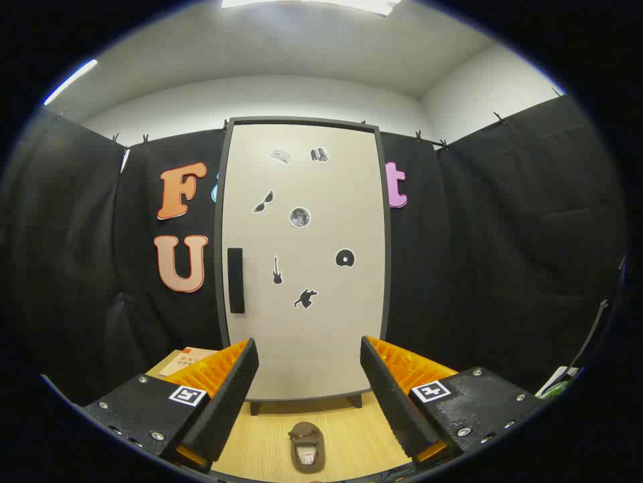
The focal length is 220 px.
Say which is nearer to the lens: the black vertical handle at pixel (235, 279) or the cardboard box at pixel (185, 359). The black vertical handle.
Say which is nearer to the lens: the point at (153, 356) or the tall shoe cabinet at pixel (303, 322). The tall shoe cabinet at pixel (303, 322).
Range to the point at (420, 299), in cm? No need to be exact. 111 centimetres.
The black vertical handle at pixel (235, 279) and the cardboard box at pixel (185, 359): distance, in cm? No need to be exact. 54 centimetres.
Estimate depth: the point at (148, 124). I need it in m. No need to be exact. 0.89 metres.
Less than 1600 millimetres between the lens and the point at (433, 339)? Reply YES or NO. YES.
